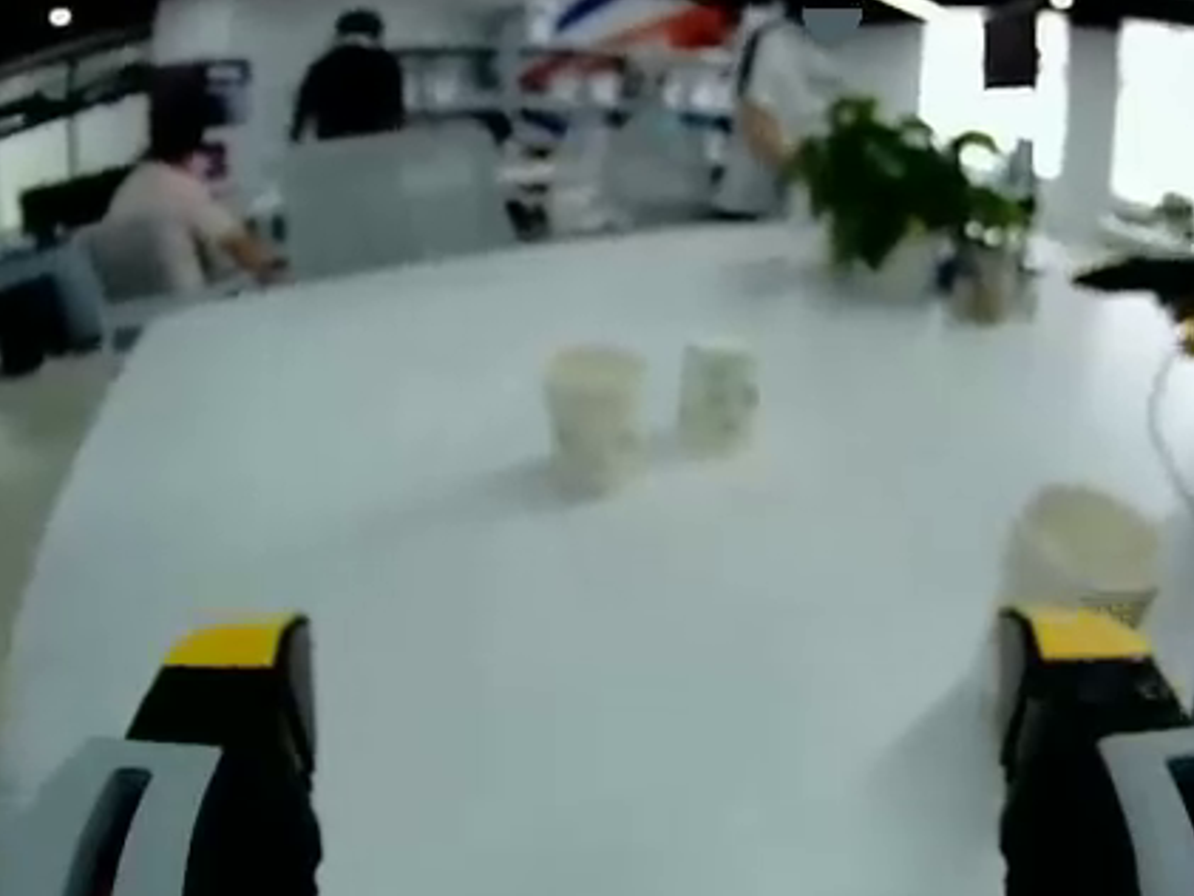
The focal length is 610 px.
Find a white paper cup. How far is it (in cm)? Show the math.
Pixel: (594, 381)
Edge pixels: (551, 421), (639, 421)
Apparent size = 639 - 551 = 88 px
True size: about 5.7 cm
Depth = focal length * true size / apparent size = 610 * 5.7 / 88 = 39.5 cm
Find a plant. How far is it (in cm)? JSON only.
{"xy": [877, 177], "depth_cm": 73.4}
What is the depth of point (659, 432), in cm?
48.6
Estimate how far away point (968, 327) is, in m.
0.76
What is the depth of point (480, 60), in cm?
473.4
